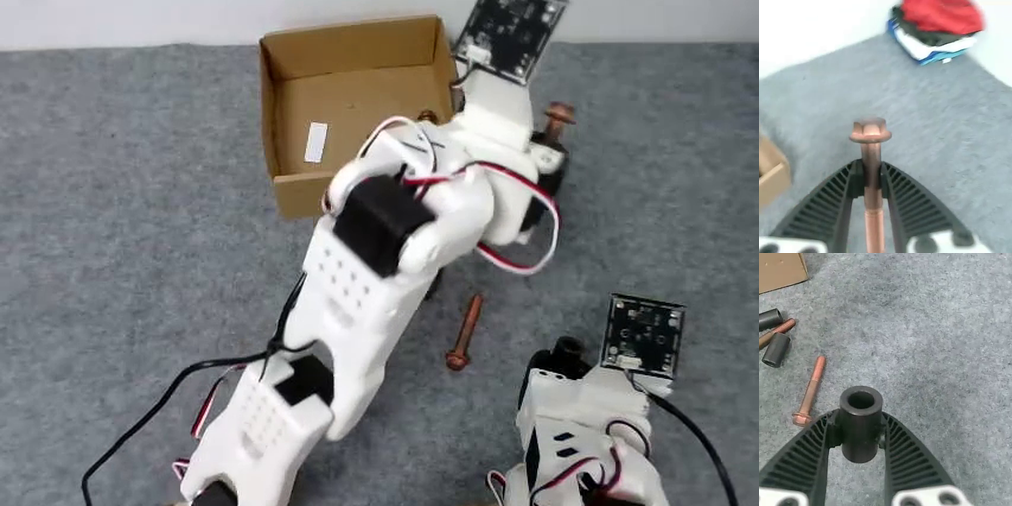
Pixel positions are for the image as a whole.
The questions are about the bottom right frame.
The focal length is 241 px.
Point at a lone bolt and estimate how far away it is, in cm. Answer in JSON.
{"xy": [809, 391], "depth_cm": 24.2}
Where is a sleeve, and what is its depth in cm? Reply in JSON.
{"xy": [860, 444], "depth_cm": 11.7}
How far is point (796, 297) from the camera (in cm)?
29.7
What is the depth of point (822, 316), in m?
0.285
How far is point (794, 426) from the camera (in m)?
0.240
